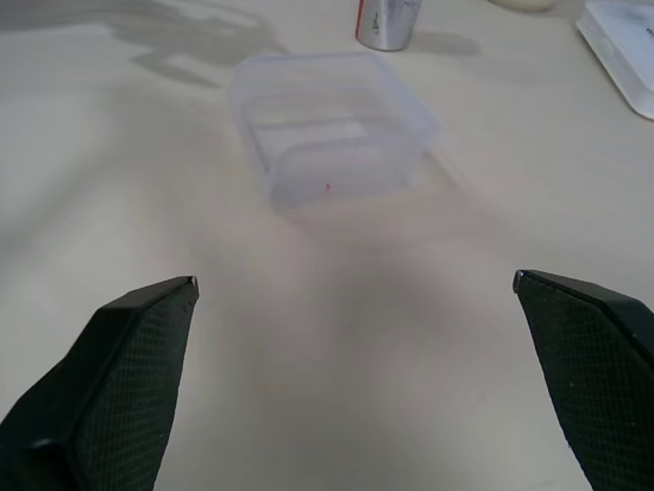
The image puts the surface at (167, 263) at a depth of 23.1 centimeters.
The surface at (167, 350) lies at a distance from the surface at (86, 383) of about 2.4 centimeters.
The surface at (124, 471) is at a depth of 6.5 centimeters.
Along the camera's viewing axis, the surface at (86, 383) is 6.0 centimeters out.
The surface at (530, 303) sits 9.9 centimeters from the camera.
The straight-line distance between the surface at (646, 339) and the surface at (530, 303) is 3.2 centimeters.
